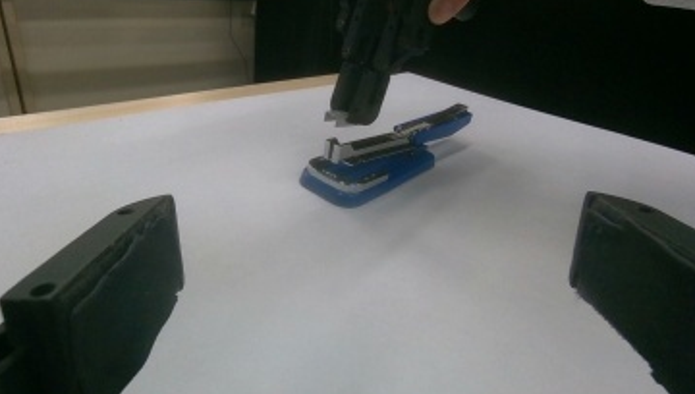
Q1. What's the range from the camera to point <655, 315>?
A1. 3.0 inches

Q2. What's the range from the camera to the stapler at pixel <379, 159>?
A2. 13.4 inches

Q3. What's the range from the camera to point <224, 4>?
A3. 62.1 inches

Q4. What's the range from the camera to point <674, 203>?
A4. 15.9 inches

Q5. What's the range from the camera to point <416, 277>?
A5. 9.9 inches

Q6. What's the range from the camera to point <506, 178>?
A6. 15.7 inches

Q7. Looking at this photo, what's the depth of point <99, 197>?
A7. 10.9 inches

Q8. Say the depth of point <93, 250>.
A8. 2.6 inches

